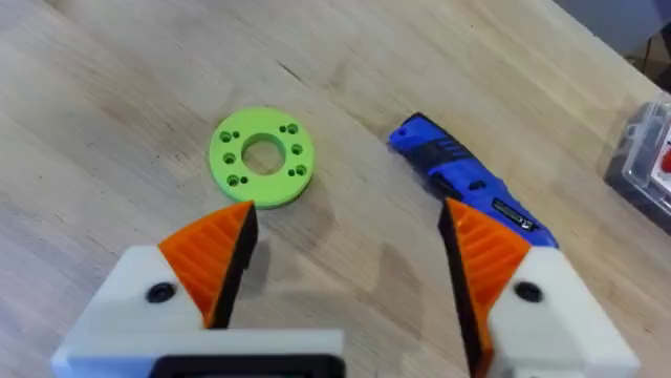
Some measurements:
farther object (the surface at (590, 269) | the blue screwdriver at (473, 189)): surface at (590, 269)
estimated 3D distance, the disc at (262, 158) to the blue screwdriver at (473, 189) (m): 0.19
lens-to-surface at (38, 234) distance (m): 0.29
camera-to-disc at (262, 158) distance (m): 0.34
the surface at (76, 310)/the surface at (555, 99) closer to camera: surface at (76, 310)
the surface at (509, 53) depth (m): 0.45
